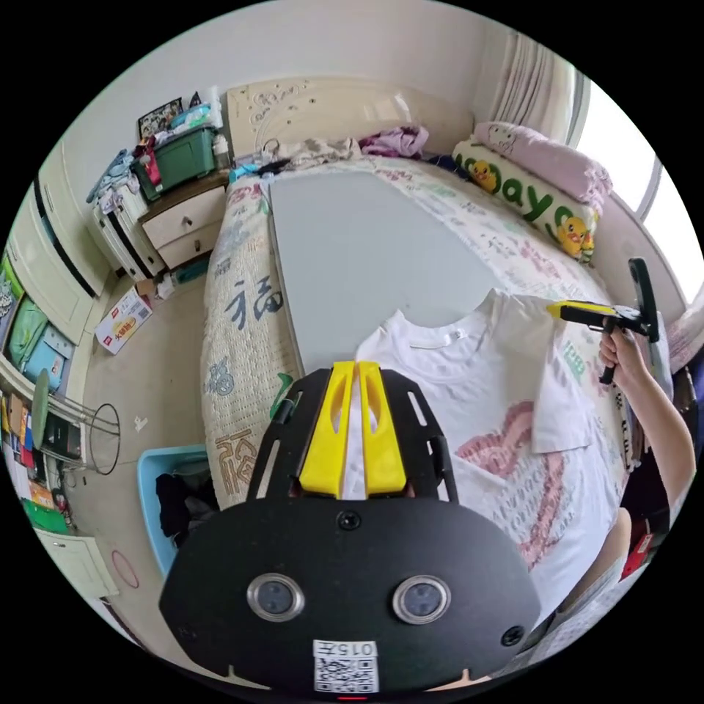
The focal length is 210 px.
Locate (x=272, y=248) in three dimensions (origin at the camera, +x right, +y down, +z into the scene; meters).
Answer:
(-0.176, -0.233, 0.383)

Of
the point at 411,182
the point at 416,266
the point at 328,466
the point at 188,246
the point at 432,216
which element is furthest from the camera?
the point at 188,246

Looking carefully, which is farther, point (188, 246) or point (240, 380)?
point (188, 246)

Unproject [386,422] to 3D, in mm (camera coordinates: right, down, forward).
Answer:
(13, 26, 82)

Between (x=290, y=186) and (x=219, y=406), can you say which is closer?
(x=219, y=406)

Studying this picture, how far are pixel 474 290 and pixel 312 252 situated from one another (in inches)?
12.33

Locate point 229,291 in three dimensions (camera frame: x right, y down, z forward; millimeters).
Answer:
(-236, -125, 332)

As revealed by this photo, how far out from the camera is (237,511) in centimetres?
4.5

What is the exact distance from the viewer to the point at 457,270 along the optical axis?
36.3 centimetres

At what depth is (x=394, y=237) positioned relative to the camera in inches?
15.69

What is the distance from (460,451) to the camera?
0.684 ft

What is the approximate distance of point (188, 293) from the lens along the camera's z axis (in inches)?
35.86

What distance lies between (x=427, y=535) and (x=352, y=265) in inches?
14.46

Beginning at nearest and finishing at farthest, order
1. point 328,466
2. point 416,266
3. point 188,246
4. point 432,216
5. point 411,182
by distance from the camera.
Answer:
point 328,466 → point 416,266 → point 432,216 → point 411,182 → point 188,246

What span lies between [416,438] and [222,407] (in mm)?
273

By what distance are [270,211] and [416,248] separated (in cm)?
41.3

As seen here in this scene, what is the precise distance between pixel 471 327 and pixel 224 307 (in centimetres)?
42.1

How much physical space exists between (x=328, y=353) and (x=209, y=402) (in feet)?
0.639

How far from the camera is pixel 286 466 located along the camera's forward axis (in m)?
0.064

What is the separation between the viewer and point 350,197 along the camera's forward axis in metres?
0.497

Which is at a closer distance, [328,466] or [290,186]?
[328,466]

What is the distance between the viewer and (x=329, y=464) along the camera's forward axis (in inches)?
2.61

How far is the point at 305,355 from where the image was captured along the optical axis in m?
0.257
